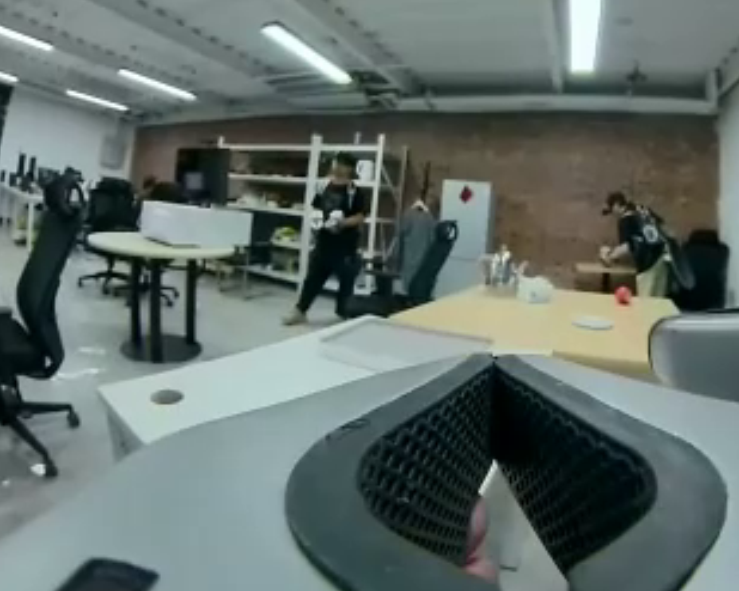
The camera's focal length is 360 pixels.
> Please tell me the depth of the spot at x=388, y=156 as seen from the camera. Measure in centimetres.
444.1 centimetres
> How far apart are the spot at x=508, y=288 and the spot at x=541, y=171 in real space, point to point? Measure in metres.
2.738 metres
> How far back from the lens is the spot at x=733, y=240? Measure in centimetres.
241.0 centimetres
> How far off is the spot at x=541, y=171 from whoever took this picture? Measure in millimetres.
3630 millimetres
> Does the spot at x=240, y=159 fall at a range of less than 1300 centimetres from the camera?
yep
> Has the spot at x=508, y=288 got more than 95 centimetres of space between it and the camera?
yep
